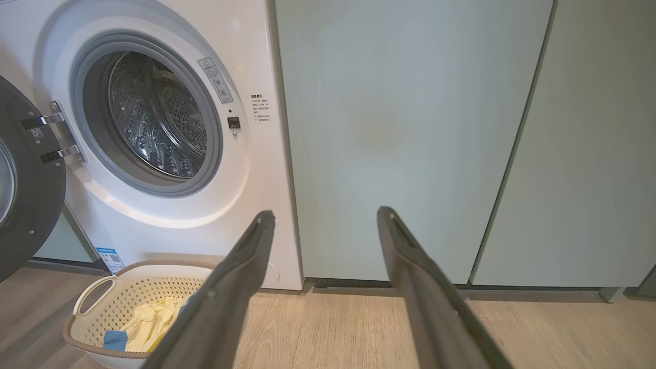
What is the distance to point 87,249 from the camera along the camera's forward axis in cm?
71.1

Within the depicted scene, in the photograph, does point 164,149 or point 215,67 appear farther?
point 164,149

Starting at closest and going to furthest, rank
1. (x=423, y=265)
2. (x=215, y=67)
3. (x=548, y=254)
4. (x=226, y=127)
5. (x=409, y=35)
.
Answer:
1. (x=423, y=265)
2. (x=409, y=35)
3. (x=215, y=67)
4. (x=226, y=127)
5. (x=548, y=254)

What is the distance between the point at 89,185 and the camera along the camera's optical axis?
590mm

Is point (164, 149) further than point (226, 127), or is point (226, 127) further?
point (164, 149)

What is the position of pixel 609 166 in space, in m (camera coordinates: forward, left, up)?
(0.454, -0.539, 0.035)

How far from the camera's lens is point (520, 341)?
0.573 m

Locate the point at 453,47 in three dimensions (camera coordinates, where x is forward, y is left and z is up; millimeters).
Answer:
(388, -198, 215)

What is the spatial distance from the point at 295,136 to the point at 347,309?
0.481 m

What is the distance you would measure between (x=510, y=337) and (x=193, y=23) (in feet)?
3.039

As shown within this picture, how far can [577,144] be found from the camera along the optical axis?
44.1 centimetres

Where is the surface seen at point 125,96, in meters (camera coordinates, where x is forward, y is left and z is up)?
(0.563, 0.465, 0.203)

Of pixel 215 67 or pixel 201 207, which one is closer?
pixel 215 67

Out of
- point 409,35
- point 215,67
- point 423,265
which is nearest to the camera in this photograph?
point 423,265

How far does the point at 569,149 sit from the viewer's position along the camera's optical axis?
1.465 feet

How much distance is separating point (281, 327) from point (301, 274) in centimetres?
13.4

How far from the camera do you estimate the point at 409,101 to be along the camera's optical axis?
16.99 inches

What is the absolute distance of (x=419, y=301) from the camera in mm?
71

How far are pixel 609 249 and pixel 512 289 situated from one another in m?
0.227

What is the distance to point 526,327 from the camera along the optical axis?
1.980ft

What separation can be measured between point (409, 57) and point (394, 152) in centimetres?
16.4

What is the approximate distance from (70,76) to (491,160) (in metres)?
0.839

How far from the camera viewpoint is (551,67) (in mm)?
388
